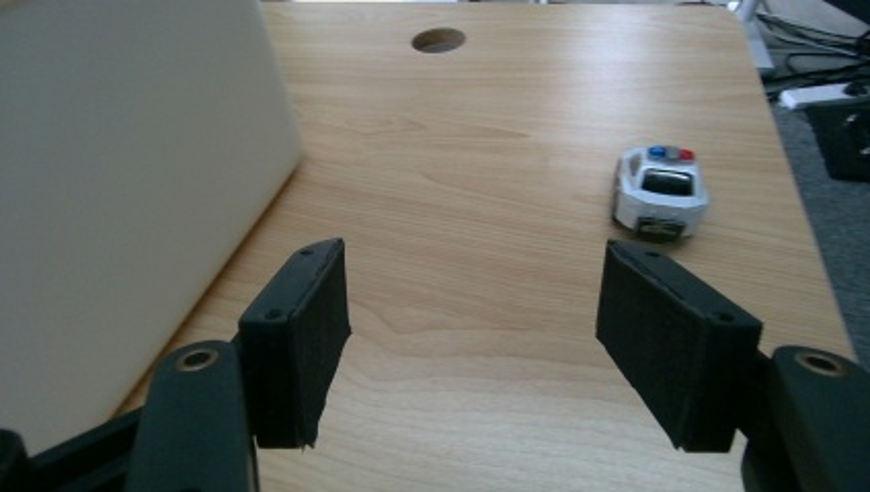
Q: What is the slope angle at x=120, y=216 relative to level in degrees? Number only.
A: 88
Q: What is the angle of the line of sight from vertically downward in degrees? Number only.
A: 41
